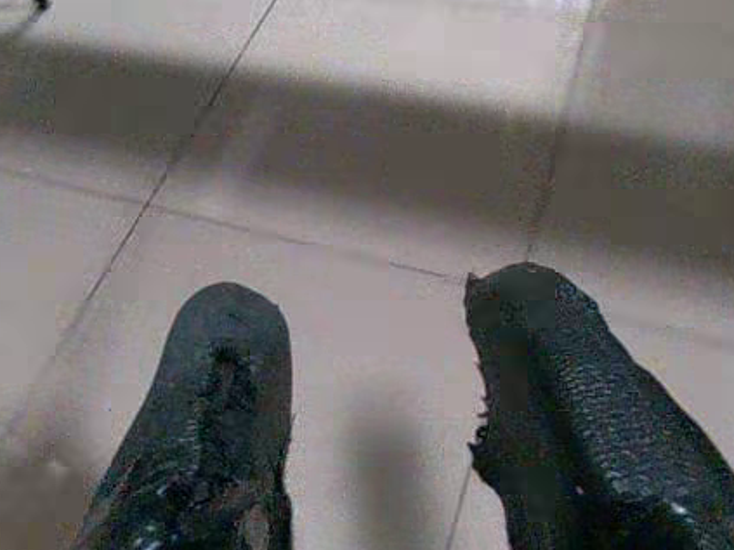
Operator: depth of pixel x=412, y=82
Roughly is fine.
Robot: 105 centimeters
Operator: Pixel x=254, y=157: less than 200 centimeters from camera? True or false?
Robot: True
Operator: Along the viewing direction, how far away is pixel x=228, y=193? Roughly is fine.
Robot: 98 centimeters
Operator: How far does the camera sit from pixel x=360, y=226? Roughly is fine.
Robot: 92 centimeters
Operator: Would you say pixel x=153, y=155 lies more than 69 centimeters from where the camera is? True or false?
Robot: True
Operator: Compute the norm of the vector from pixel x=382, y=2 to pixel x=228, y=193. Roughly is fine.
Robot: 44 centimeters
